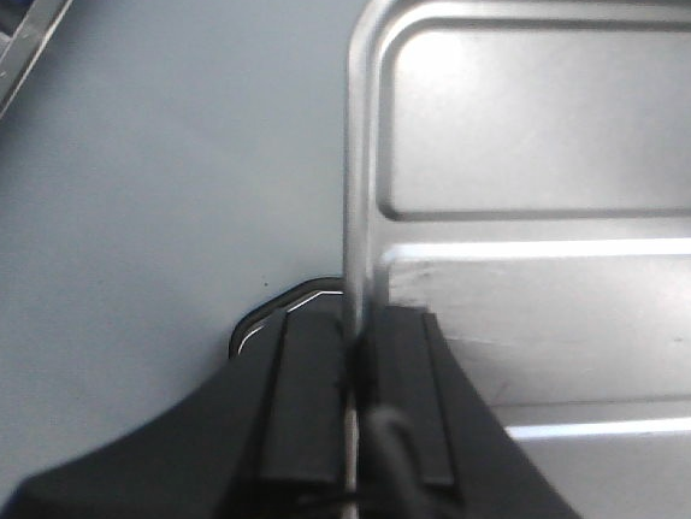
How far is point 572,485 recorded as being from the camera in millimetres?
145

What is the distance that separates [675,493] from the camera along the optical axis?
152mm

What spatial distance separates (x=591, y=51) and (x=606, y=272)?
4.9cm

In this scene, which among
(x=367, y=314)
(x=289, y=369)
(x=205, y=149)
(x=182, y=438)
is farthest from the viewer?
(x=205, y=149)

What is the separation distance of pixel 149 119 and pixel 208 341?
38.5cm

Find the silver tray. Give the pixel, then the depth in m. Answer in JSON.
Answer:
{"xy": [549, 181], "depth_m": 0.129}

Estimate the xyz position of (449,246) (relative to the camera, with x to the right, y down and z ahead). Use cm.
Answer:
(2.3, -0.3, 13.1)

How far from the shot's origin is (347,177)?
0.412ft

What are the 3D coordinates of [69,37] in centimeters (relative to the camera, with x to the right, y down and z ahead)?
(-47.3, -37.9, 100.2)

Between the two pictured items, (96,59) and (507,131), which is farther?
(96,59)

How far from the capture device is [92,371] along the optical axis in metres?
1.014

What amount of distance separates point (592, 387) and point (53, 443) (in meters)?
1.059

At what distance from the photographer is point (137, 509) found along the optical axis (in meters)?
0.059

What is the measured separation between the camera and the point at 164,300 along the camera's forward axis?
93.8cm

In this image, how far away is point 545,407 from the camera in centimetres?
14.4

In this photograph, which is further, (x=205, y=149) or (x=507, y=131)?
(x=205, y=149)

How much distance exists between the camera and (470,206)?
129mm

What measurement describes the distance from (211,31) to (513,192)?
986 mm
